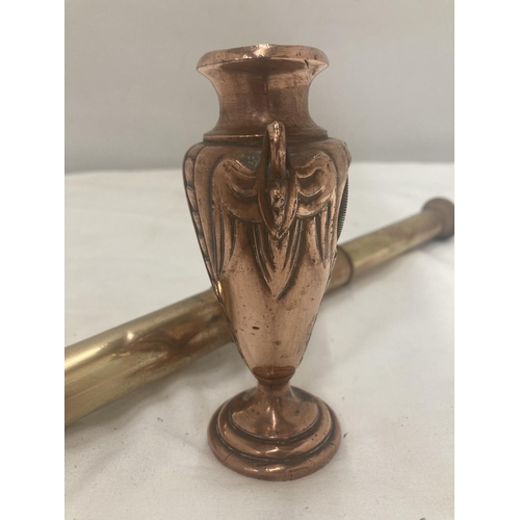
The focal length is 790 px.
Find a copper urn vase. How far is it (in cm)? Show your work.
Position in the image: (267, 248)
Endpoints: (261, 45), (277, 478)
Size in the image = √((277 - 261)² + (478 - 45)²) = 433 px
Actual size ≈ 14.4 cm
Depth = focal length × actual size / size in the image = 790 × 14.4 / 433 = 26.3 cm
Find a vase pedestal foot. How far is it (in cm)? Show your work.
Position in the image: (275, 433)
Endpoints: (208, 433), (340, 434)
Size in the image = √((340 - 208)² + (434 - 433)²) = 132 px
Actual size ≈ 4.9 cm
Depth = focal length × actual size / size in the image = 790 × 4.9 / 132 = 29.3 cm
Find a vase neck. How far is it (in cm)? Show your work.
Position in the image: (263, 97)
Endpoints: (218, 98), (308, 96)
Size in the image = √((308 - 218)² + (98 - 96)²) = 90 px
Actual size ≈ 3.0 cm
Depth = focal length × actual size / size in the image = 790 × 3.0 / 90 = 26.3 cm
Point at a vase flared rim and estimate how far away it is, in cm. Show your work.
Position in the image: (265, 54)
Endpoints: (199, 60), (325, 54)
Size in the image = √((325 - 199)² + (60 - 54)²) = 126 px
Actual size ≈ 4.0 cm
Depth = focal length × actual size / size in the image = 790 × 4.0 / 126 = 25.1 cm
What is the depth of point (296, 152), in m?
0.26
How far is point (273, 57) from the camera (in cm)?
25.0
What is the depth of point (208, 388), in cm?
34.4
